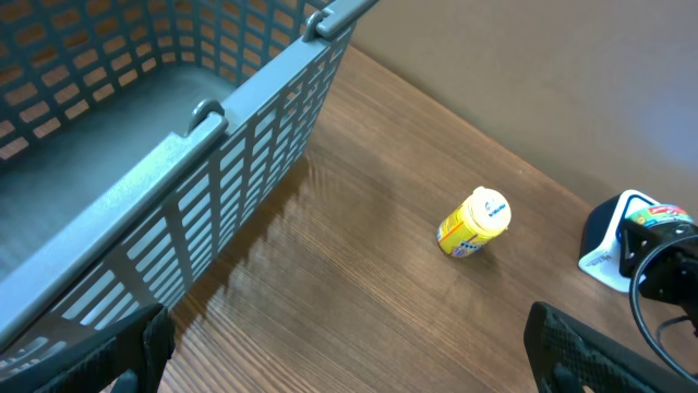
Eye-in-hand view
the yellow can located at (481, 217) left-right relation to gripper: Right.
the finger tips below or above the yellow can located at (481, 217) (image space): Below.
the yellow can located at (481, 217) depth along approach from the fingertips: 28 cm.
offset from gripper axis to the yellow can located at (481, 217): Right by 15 cm; down by 13 cm.
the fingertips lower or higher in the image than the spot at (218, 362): Higher.
